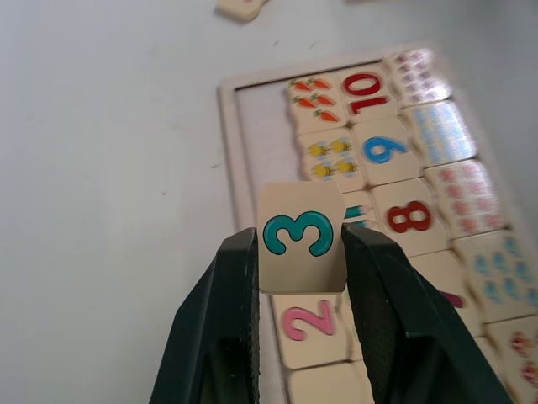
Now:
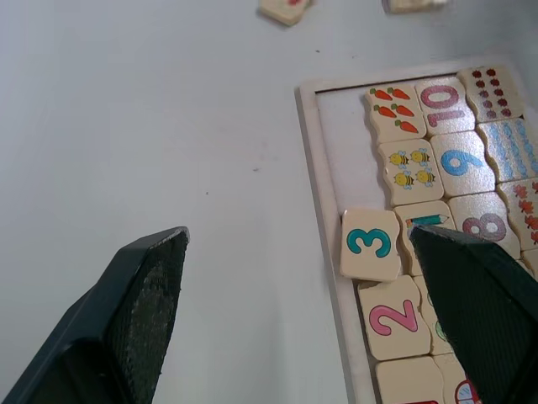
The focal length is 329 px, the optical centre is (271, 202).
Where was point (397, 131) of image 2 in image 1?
[316, 122]
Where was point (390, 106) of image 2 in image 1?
[310, 97]
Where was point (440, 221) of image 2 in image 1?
[360, 213]
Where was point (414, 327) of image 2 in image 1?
[331, 330]
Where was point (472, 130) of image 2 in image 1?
[396, 115]
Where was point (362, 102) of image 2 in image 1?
[283, 95]
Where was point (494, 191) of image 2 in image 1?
[420, 177]
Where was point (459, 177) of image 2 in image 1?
[382, 164]
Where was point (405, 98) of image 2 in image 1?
[326, 88]
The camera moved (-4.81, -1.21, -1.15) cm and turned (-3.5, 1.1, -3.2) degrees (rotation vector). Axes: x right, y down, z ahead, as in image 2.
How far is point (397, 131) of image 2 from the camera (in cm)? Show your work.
In image 1: (316, 122)
Lens distortion: small
Without the rotation = (316, 122) rotated by (3.5, -1.1, 3.2) degrees = (315, 103)
Parallax in x = 315 − 397 = -82 px
Pixels from centre = 315 − 271 = 44 px
Depth = (focal length × move right − pixels from centre × move ahead) / parallax = (329 × (-4.81) − 44 × (-1.15)) / (-82) = (-1582.49 − (-50.6)) / (-82) = -1531.89 / (-82) = 18.7 cm
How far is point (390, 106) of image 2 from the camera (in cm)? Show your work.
In image 1: (310, 97)
Lens distortion: small
Without the rotation = (310, 97) rotated by (3.5, -1.1, 3.2) degrees = (311, 77)
Parallax in x = 311 − 390 = -79 px
Pixels from centre = 311 − 271 = 40 px
Depth = (focal length × move right − pixels from centre × move ahead) / parallax = (329 × (-4.81) − 40 × (-1.15)) / (-79) = (-1582.49 − (-46)) / (-79) = -1536.49 / (-79) = 19.4 cm
